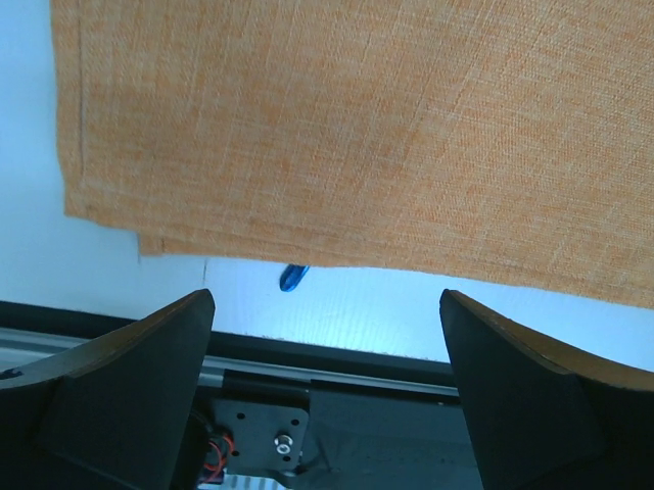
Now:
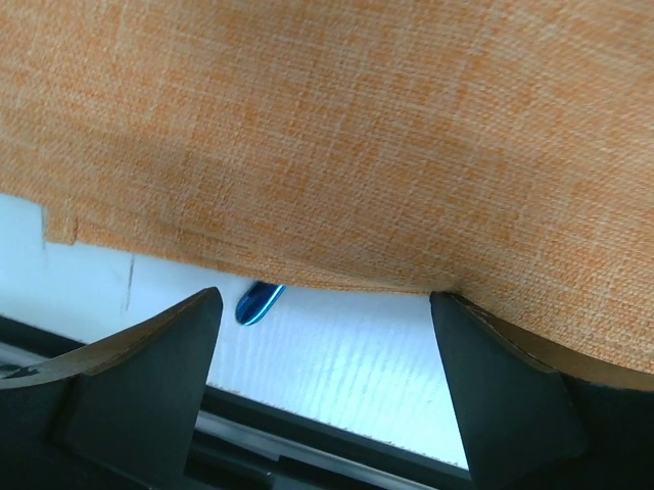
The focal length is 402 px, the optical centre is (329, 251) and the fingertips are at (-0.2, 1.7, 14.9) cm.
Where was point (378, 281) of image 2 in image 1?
[368, 255]
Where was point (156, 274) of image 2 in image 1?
[222, 268]
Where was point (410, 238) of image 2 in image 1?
[385, 226]
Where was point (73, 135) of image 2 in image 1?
[172, 187]
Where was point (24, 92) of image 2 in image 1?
[139, 164]
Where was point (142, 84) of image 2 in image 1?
[214, 151]
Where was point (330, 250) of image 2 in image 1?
[340, 239]
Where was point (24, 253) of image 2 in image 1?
[120, 267]
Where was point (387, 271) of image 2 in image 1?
[373, 247]
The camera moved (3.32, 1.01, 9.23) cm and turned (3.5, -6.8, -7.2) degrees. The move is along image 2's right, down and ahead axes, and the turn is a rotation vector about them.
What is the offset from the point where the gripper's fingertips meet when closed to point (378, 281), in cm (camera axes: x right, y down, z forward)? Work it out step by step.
In image 1: (368, 255)
Lens distortion: small
Corrected for the turn = (368, 255) rotated by (-3.5, 6.8, 7.2) degrees = (415, 288)
Parallax in x = 415 - 378 = 37 px
Pixels from centre = 415 - 329 = 86 px
Depth = (focal length * move right - pixels from centre * move ahead) / parallax = (402 * 3.32 - 86 * 9.23) / 37 = (1334.64 - 793.78) / 37 = 540.86 / 37 = 14.6 cm
Right of the camera = (x - centre x) * depth / focal length = (378 - 329) * 14.6 / 402 = 1.8 cm
Down from the camera = (y - centre y) * depth / focal length = (281 - 251) * 14.6 / 402 = 1.1 cm
From the fingertips = (right, down, depth) - fingertips = (1.8, 1.1, 14.6) - (-0.2, 1.7, 14.9) = (2.0, -0.6, -0.3) cm
Between the fingers? yes
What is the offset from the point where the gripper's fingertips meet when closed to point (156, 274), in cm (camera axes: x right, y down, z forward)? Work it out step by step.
In image 1: (222, 268)
Lens distortion: small
Corrected for the turn = (222, 268) rotated by (-3.5, 6.8, 7.2) degrees = (269, 282)
Parallax in x = 269 - 156 = 113 px
Pixels from centre = 269 - 329 = -60 px
Depth = (focal length * move right - pixels from centre * move ahead) / parallax = (402 * 3.32 - (-60) * 9.23) / 113 = (1334.64 - (-553.8)) / 113 = 1888.44 / 113 = 16.7 cm
Right of the camera = (x - centre x) * depth / focal length = (156 - 329) * 16.7 / 402 = -7.2 cm
Down from the camera = (y - centre y) * depth / focal length = (274 - 251) * 16.7 / 402 = 1.0 cm
From the fingertips = (right, down, depth) - fingertips = (-7.2, 1.0, 16.7) - (-0.2, 1.7, 14.9) = (-7.0, -0.7, 1.8) cm
Between the fingers? no
